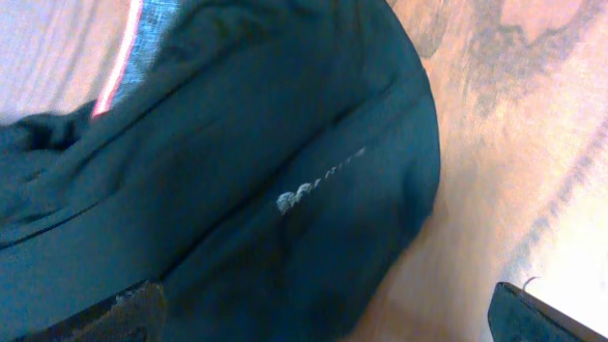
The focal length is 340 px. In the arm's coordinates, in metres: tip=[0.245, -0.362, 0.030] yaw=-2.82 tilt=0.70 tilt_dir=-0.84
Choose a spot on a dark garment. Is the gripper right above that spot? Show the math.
Dark garment: at (241, 190)
Where the gripper would land: (358, 295)
Offset right in the picture ≈ -0.050 m
Offset up in the picture ≈ 0.042 m
Picture right, in the arm's axes = (cos(yaw), sin(yaw)) = (cos(-2.82), sin(-2.82)) = (-0.949, -0.316)
Picture up, in the arm's axes = (-sin(yaw), cos(yaw)) = (0.316, -0.949)
Move = offset right × picture right + offset up × picture up = -0.050 × (-0.949, -0.316) + 0.042 × (0.316, -0.949) = (0.061, -0.024) m
New position = tip + move = (0.245, -0.362) + (0.061, -0.024) = (0.306, -0.386) m
Length of the move = √(0.061² + (-0.024)²) = 0.066 m
Lined up (within 0.02 m)? 0.066 ≥ 0.02, so no
